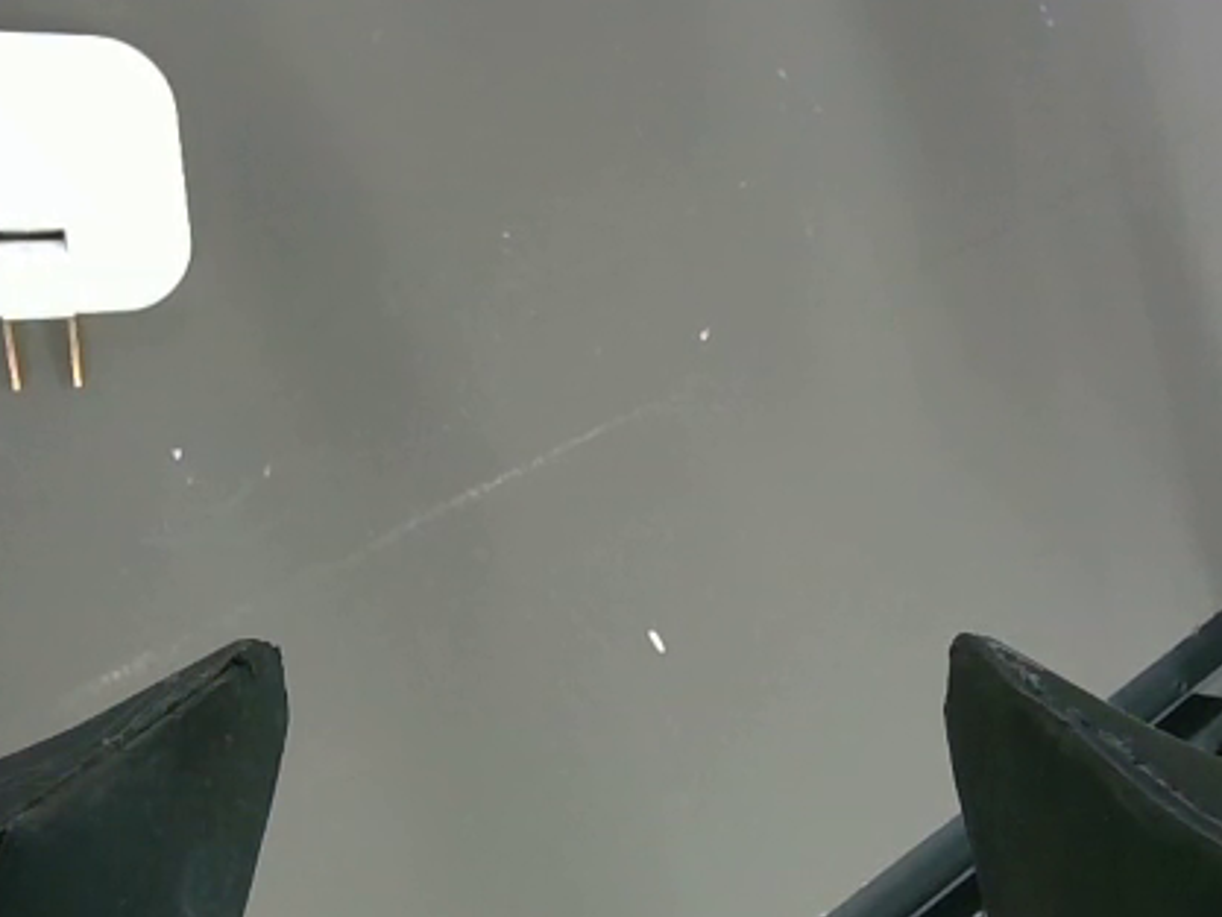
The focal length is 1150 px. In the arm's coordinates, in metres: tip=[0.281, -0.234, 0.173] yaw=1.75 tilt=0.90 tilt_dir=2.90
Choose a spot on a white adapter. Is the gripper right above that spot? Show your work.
White adapter: pixel (13, 168)
Where the gripper would land: (328, 557)
Error right in the image ≈ -0.069 m
Error up in the image ≈ 0.086 m
Image right, in the arm's axes = (cos(yaw), sin(yaw)) = (cos(1.75), sin(1.75)) = (-0.178, 0.984)
Image up, in the arm's axes = (-sin(yaw), cos(yaw)) = (-0.984, -0.178)
Move = error right * image right + error up * image up = -0.069 * (-0.178, 0.984) + 0.086 * (-0.984, -0.178) = (-0.072, -0.083) m
New position = tip + move = (0.281, -0.234) + (-0.072, -0.083) = (0.209, -0.317) m
Distance to move = sqrt((-0.072)^2 + (-0.083)^2) = 0.110 m
Lined up (within 0.02 m)? 0.110 >= 0.02, so no
